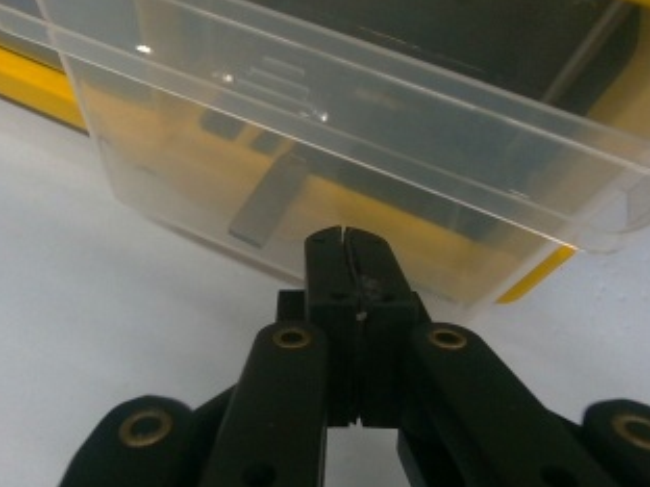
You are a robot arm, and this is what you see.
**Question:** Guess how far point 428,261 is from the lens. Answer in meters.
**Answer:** ~0.122 m

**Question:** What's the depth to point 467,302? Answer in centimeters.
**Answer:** ~14.3 cm

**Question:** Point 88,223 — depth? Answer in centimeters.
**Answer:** ~16.0 cm

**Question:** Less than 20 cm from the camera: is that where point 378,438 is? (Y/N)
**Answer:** Y

